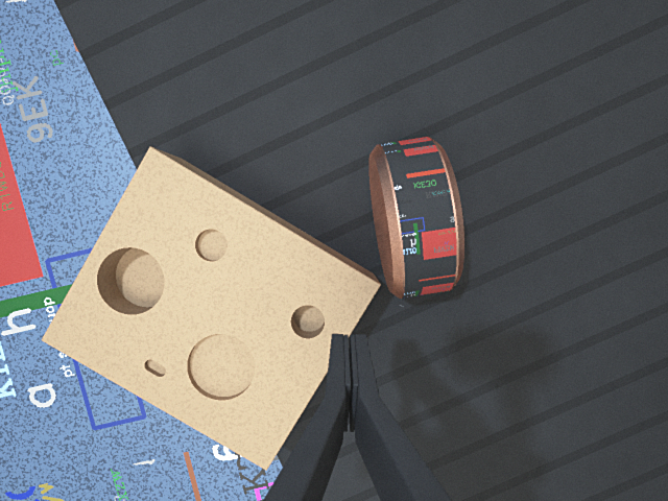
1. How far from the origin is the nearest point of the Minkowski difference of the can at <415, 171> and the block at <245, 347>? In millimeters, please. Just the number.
5
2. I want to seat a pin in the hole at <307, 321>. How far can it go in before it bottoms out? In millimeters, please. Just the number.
15
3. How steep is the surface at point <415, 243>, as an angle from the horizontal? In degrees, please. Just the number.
14
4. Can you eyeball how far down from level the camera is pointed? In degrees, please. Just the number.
86
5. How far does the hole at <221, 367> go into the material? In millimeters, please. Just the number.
5
